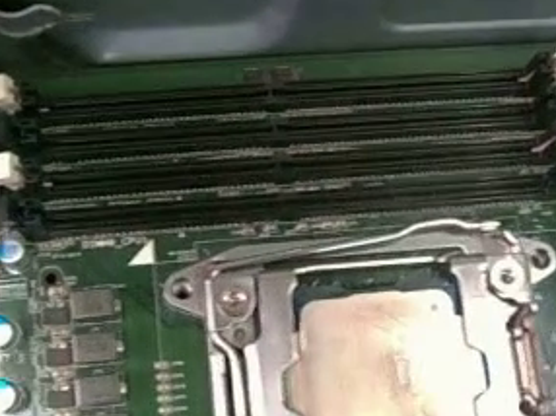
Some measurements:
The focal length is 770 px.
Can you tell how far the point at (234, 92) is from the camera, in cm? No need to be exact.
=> 21
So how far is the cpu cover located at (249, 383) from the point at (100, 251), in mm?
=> 50
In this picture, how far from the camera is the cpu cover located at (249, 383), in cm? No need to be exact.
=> 18
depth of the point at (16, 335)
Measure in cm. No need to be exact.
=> 18
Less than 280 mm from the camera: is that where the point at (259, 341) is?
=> yes
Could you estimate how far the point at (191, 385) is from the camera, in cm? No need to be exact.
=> 19
